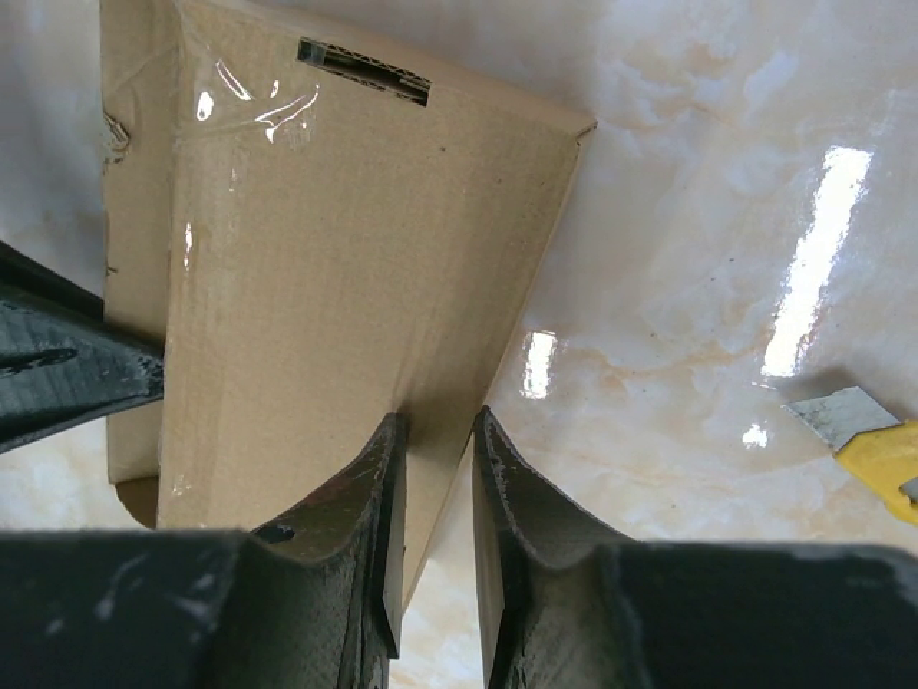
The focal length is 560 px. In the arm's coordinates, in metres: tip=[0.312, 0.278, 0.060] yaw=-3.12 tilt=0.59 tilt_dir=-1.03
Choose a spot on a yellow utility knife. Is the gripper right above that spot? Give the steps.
Yellow utility knife: pixel (875, 445)
Where the gripper would land: (444, 425)
Error right in the picture ~ 0.113 m
Error up in the picture ~ -0.006 m
Picture right, in the arm's axes = (cos(yaw), sin(yaw)) = (cos(-3.12), sin(-3.12)) = (-1.000, -0.022)
Picture up, in the arm's axes = (-sin(yaw), cos(yaw)) = (0.022, -1.000)
Move = error right * picture right + error up * picture up = 0.113 * (-1.000, -0.022) + (-0.006) * (0.022, -1.000) = (-0.113, 0.004) m
Goal = tip + move = (0.312, 0.278) + (-0.113, 0.004) = (0.199, 0.282) m
Length of the move = sqrt((-0.113)**2 + 0.004**2) = 0.113 m
Lined up (within 0.02 m)? 0.113 >= 0.02, so no
